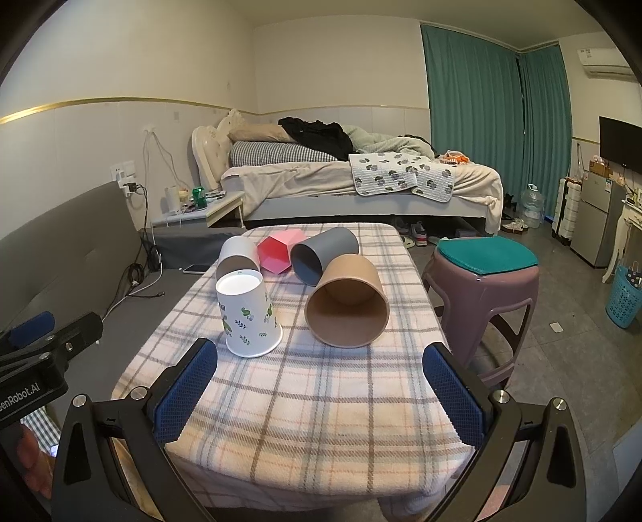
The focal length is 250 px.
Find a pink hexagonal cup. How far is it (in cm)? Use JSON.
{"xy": [275, 249], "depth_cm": 41.1}
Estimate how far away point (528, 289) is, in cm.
45.6
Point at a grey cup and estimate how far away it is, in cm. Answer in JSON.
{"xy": [331, 245], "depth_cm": 37.7}
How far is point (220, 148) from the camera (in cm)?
156.6
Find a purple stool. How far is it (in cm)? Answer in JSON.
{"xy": [473, 300], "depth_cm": 47.5}
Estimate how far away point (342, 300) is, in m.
0.328
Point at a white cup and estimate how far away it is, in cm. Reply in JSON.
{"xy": [252, 329], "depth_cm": 25.1}
